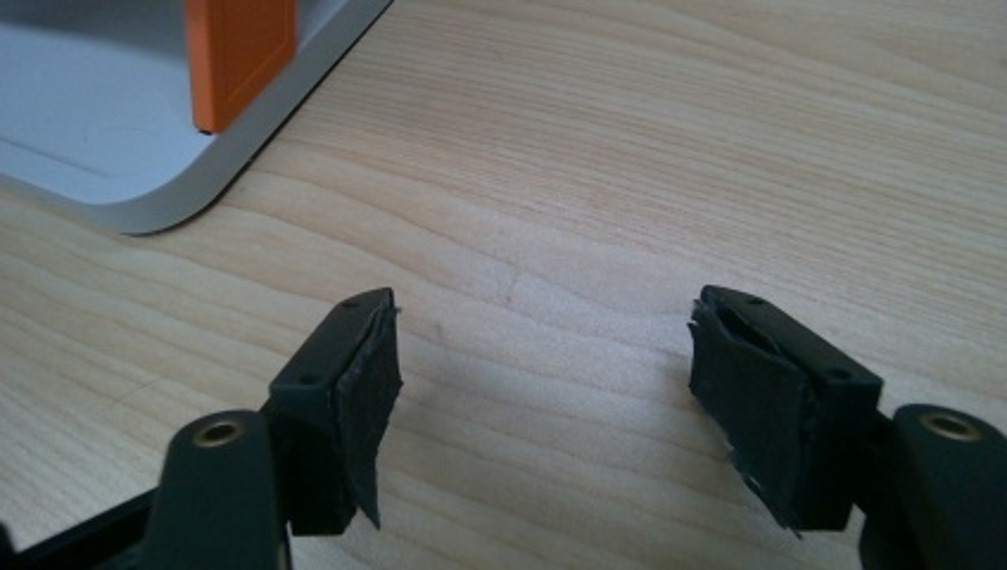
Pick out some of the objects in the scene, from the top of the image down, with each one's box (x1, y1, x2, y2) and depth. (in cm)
orange block: [185, 0, 297, 133]; 13.4 cm
gray plastic tray: [0, 0, 390, 233]; 14.8 cm

